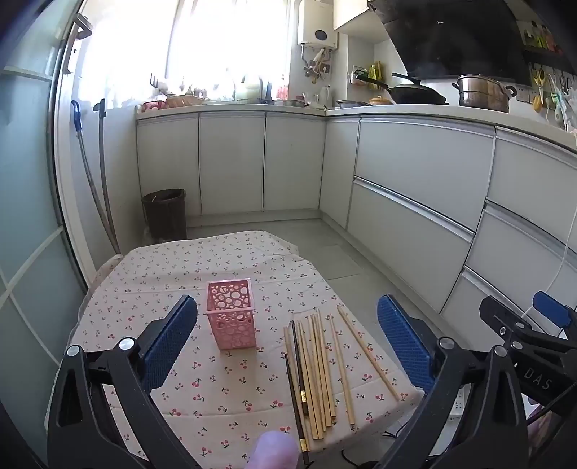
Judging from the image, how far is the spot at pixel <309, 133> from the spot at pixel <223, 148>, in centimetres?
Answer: 55.0
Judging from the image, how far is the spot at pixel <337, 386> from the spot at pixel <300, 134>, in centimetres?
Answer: 134.3
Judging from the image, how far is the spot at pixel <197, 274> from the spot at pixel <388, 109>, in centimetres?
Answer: 92.2
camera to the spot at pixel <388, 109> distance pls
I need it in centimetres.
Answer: 74.9
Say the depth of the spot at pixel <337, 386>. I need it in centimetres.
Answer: 28.1
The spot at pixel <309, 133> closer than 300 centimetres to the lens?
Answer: yes
